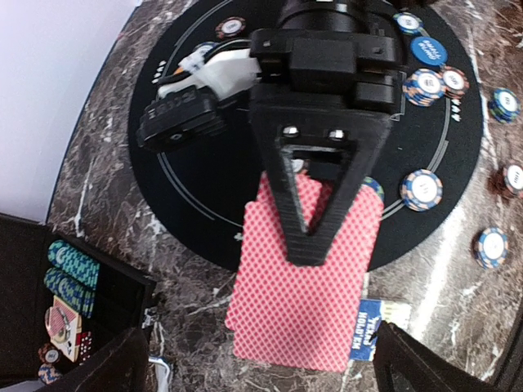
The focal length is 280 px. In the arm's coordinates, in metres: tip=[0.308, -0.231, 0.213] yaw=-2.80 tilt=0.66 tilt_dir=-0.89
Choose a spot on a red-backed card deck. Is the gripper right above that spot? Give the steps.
Red-backed card deck: at (291, 314)
Where the gripper would land: (282, 317)
Gap right in the image ~ 0.005 m
Gap up in the image ~ 0.001 m
Image right, in the arm's axes = (cos(yaw), sin(yaw)) = (cos(-2.80), sin(-2.80)) = (-0.942, -0.335)
Image up, in the arm's axes = (-sin(yaw), cos(yaw)) = (0.335, -0.942)
Move = gap right * image right + gap up * image up = 0.005 * (-0.942, -0.335) + 0.001 * (0.335, -0.942) = (-0.004, -0.003) m
Target = tip + move = (0.308, -0.231) + (-0.004, -0.003) = (0.304, -0.234) m
Length of the move = sqrt((-0.004)**2 + (-0.003)**2) = 0.005 m
Lined up (within 0.02 m)? 0.005 < 0.02, so yes
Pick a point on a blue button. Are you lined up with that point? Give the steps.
Blue button: at (427, 49)
Where the gripper would land: (282, 317)
Gap right in the image ~ 0.179 m
Gap up in the image ~ 0.271 m
Image right, in the arm's axes = (cos(yaw), sin(yaw)) = (cos(-2.80), sin(-2.80)) = (-0.942, -0.335)
Image up, in the arm's axes = (-sin(yaw), cos(yaw)) = (0.335, -0.942)
Move = gap right * image right + gap up * image up = 0.179 * (-0.942, -0.335) + 0.271 * (0.335, -0.942) = (-0.078, -0.315) m
Target = tip + move = (0.308, -0.231) + (-0.078, -0.315) = (0.230, -0.546) m
Length of the move = sqrt((-0.078)**2 + (-0.315)**2) = 0.325 m
Lined up (within 0.02 m)? 0.325 >= 0.02, so no
